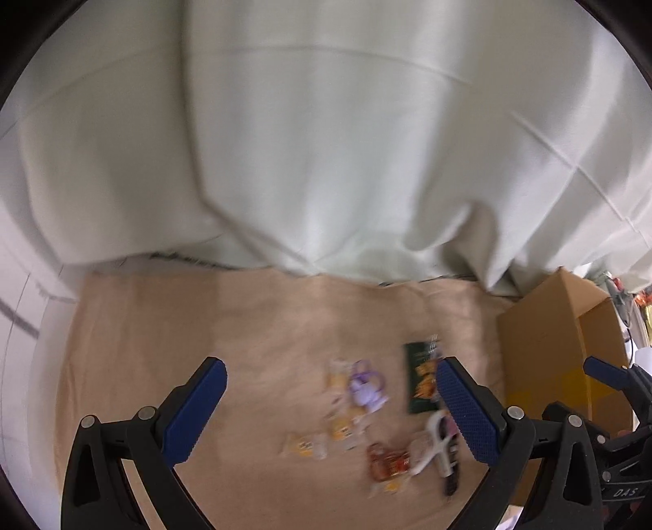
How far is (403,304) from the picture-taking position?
358 millimetres

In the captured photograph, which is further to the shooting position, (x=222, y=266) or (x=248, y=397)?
(x=222, y=266)

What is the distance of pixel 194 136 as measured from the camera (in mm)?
173

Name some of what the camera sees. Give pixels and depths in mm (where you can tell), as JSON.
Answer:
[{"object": "purple charm", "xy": [367, 389], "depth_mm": 278}, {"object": "cardboard box", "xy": [542, 338]}, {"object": "tan cloth", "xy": [204, 326], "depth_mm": 298}, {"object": "white clip", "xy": [434, 442], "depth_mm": 246}, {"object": "red-brown snack pack", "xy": [389, 467], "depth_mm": 235}, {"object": "dark green packet", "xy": [420, 375], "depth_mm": 299}]

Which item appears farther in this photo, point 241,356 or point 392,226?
point 392,226

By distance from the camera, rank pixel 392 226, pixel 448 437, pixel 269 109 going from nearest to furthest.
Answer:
pixel 269 109 < pixel 448 437 < pixel 392 226

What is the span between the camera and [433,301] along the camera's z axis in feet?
1.203

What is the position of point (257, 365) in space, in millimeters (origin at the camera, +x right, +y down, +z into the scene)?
(-87, 100, 285)

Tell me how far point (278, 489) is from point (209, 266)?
317 mm

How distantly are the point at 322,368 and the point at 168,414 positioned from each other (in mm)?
246

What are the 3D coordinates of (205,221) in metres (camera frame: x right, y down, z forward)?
(-0.156, -0.077, 0.282)

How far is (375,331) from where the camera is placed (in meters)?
0.331

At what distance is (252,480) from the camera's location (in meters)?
0.209

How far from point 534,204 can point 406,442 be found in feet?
1.177

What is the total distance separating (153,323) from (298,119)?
1.024ft

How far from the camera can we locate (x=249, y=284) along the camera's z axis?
0.341 m

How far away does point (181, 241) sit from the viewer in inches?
11.76

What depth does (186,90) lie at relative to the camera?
139 millimetres
